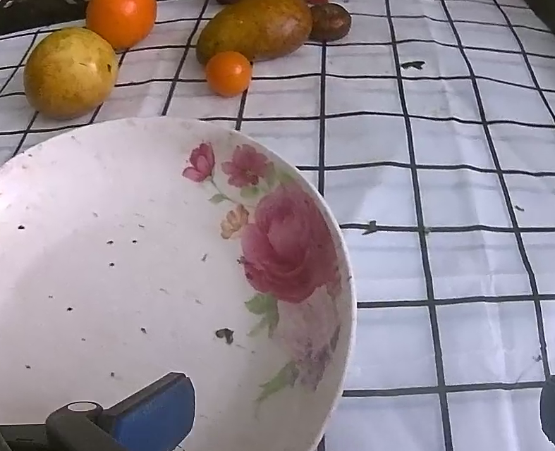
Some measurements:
How far away from the viewer does the bare flowered plate near <24, 254> sit? A rough figure will do. Tell me briefly. Answer: 23 cm or so.
Which one is more in the foreground, the spot at pixel <424, 288> or the fruits near <249, 25>? Tell me briefly. Answer: The spot at pixel <424, 288> sits closer.
Is the spot at pixel <43, 332> further away from the camera than the checked cloth near <482, 184>? (Y/N) Answer: N
Give me the direct distance from the fruits near <249, 25> to the bare flowered plate near <24, 254>. A rough figure will do. Tell me briefly. Answer: 18 cm or so.
How far is the spot at pixel <172, 393> to the checked cloth near <482, 184>? A rough figure will do. Tell me briefly. Answer: Estimated: 19 cm.
Tell me how far into the scene the spot at pixel <348, 429> sits, measured from the camera. A rough figure will do. Tell me briefly. Answer: The spot at pixel <348, 429> sits about 18 cm away.
Would the spot at pixel <123, 92> be farther from the viewpoint than the spot at pixel <172, 393>? (Y/N) Answer: Y
